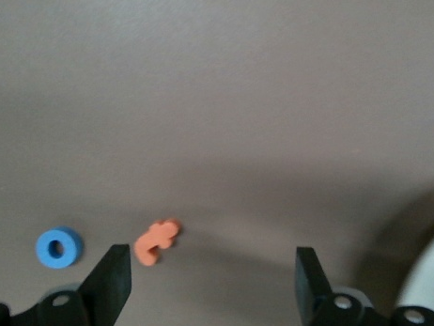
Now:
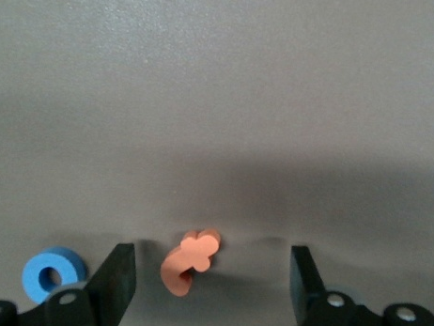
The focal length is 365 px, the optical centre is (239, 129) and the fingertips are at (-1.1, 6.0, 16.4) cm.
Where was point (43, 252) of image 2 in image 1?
[51, 229]
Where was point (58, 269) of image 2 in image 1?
[62, 242]
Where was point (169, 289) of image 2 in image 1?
[139, 260]
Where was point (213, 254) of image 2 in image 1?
[173, 236]
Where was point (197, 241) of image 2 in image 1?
[162, 227]
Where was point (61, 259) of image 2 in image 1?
[65, 235]
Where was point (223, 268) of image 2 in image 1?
[183, 246]
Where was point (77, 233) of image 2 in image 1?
[77, 217]
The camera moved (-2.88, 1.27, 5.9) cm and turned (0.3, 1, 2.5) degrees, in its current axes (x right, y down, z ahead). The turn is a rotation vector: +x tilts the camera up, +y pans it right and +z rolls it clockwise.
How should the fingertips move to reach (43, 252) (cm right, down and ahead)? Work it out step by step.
Same point in image 1: (51, 229)
Lens distortion: small, but the parallax is too slight for a reliable depth
Depth by eye ≈ 15.9 cm
Right of the camera = (x - centre x) * depth / focal length = (43 - 239) * 15.9 / 365 = -8.5 cm
Down from the camera = (y - centre y) * depth / focal length = (252 - 129) * 15.9 / 365 = 5.4 cm
From the fingertips = (right, down, depth) - fingertips = (-8.5, 5.4, 15.9) - (-1.1, 6.0, 16.4) = (-7.4, -0.6, -0.5) cm
Between the fingers? no
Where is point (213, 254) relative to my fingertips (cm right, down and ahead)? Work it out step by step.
Same point in image 1: (173, 236)
Lens distortion: small
With the camera's turn undone = (173, 236) rotated by (-0.3, -1, -2.5) degrees = (171, 241)
Shift in x = 171 - 213 = -42 px
Pixels from centre = 171 - 239 = -68 px
Depth = (focal length * move right - pixels from centre * move ahead) / shift = (365 * (-2.88) - (-68) * 5.9) / (-42) = (-1051.2 - (-401.2)) / (-42) = -650 / (-42) = 15.5 cm
Right of the camera = (x - centre x) * depth / focal length = (213 - 239) * 15.5 / 365 = -1.1 cm
Down from the camera = (y - centre y) * depth / focal length = (254 - 129) * 15.5 / 365 = 5.3 cm
From the fingertips = (right, down, depth) - fingertips = (-1.1, 5.3, 15.5) - (-1.1, 6.0, 16.4) = (0.0, -0.7, -0.9) cm
Between the fingers? yes
